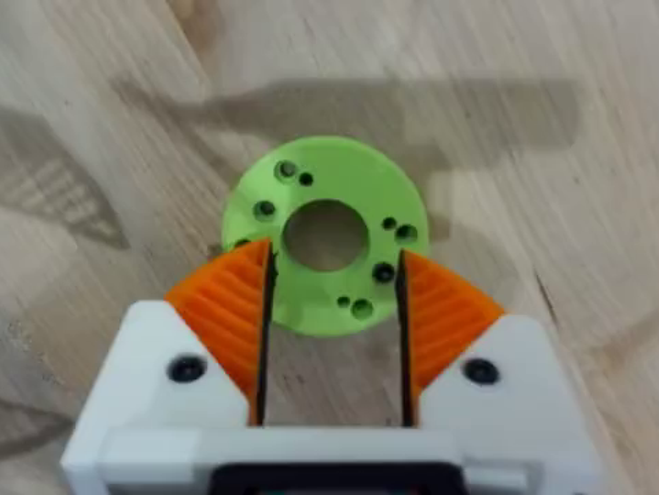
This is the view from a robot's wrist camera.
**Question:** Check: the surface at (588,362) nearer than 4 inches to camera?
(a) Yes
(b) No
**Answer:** (b) No

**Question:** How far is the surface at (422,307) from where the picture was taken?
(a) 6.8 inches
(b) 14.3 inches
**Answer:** (a) 6.8 inches

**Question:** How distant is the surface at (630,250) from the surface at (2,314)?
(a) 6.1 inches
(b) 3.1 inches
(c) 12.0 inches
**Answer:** (c) 12.0 inches

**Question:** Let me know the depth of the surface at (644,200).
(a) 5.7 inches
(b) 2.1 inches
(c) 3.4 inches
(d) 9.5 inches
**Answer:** (d) 9.5 inches

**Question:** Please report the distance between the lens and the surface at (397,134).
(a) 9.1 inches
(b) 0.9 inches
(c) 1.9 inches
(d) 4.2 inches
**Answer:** (a) 9.1 inches

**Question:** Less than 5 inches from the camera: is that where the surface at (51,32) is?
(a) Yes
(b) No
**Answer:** (b) No

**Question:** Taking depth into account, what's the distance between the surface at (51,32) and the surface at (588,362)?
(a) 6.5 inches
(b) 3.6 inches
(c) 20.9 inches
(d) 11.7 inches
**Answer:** (d) 11.7 inches

